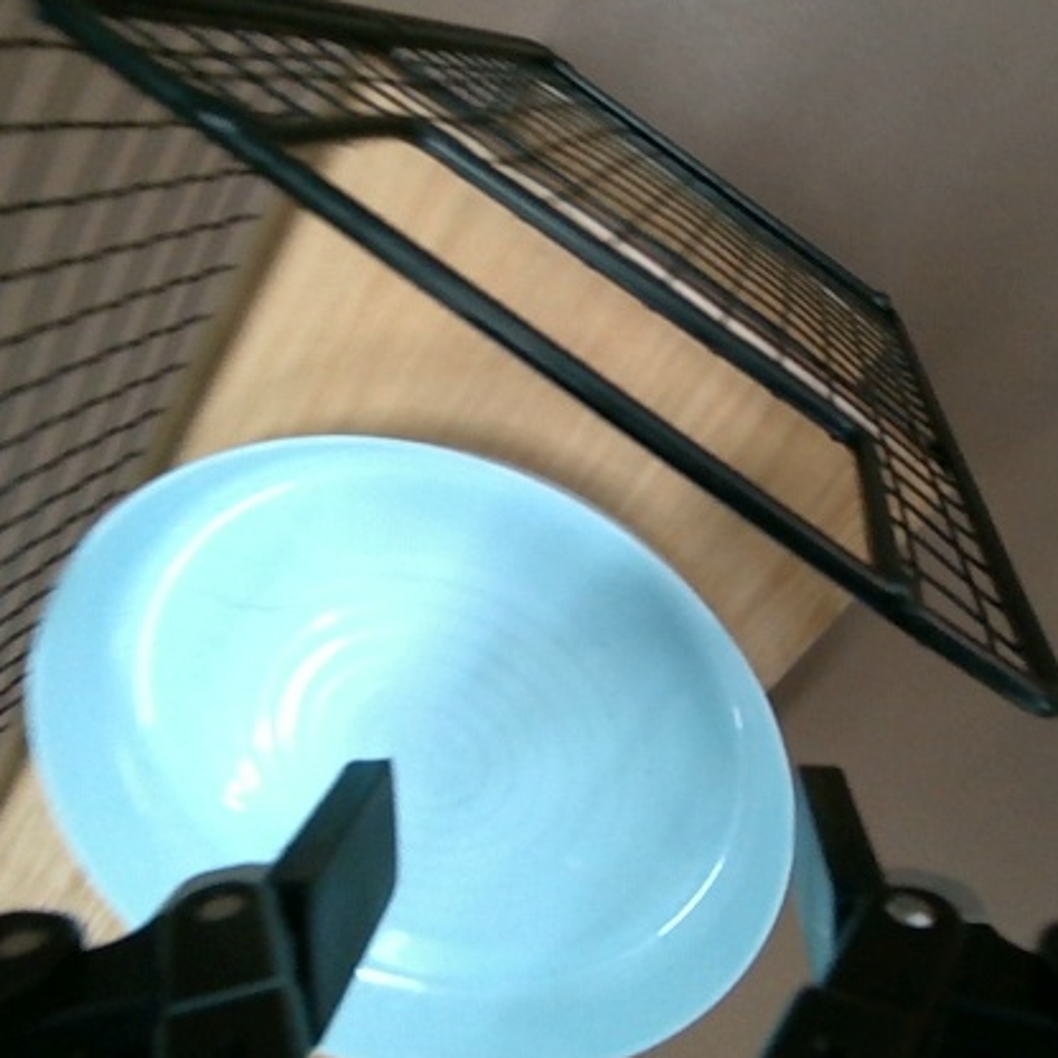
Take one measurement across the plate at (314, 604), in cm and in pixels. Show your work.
Actual size ~ 16.6 cm
Edges: (86, 535), (746, 966)
Apparent size = sqrt((746 - 86)**2 + (966 - 535)**2) = 788 px
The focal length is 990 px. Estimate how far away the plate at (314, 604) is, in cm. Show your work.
Depth = focal length * actual size / apparent size = 990 * 16.6 / 788 = 20.9 cm
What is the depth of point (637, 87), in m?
0.339
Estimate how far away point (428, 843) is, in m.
0.239
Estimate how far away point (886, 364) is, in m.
0.276
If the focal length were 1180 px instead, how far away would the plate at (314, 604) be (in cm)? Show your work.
Depth = focal length * actual size / apparent size = 1180 * 16.6 / 788 = 24.9 cm
